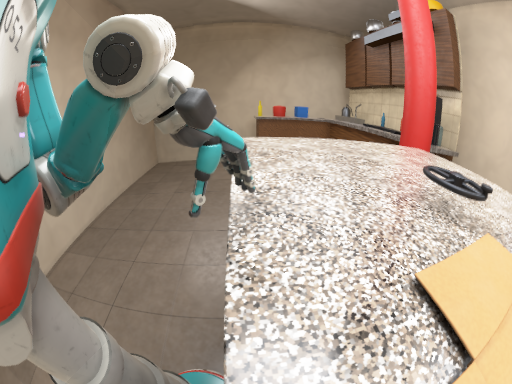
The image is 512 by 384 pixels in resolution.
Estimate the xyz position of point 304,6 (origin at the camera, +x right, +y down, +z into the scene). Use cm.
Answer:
(81.2, -310.5, 212.0)

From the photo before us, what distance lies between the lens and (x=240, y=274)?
150 mm

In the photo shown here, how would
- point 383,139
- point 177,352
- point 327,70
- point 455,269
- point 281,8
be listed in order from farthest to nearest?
1. point 327,70
2. point 281,8
3. point 383,139
4. point 177,352
5. point 455,269

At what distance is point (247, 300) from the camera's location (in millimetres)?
126

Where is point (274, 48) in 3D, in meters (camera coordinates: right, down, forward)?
(0.377, -2.921, 3.195)

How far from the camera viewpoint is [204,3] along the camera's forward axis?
2006mm

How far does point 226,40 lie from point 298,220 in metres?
4.226

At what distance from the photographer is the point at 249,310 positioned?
0.118 meters

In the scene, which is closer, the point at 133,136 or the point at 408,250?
the point at 408,250

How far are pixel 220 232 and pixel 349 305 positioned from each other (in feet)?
5.563

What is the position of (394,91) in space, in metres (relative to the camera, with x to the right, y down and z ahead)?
(2.092, -1.518, 2.133)

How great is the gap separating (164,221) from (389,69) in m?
3.560

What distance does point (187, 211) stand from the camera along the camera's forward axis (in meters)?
2.073

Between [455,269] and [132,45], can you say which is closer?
[132,45]

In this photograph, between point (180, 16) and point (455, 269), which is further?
point (180, 16)

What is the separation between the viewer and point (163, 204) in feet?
7.255

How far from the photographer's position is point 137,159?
9.881ft

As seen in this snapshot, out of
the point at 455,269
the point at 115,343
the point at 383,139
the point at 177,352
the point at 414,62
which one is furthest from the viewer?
the point at 383,139

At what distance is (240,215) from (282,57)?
4.167 metres

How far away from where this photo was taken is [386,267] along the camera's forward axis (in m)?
0.144

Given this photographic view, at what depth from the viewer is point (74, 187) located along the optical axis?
5.39 inches

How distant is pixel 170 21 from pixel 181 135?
13.889ft

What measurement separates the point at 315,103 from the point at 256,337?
4352mm
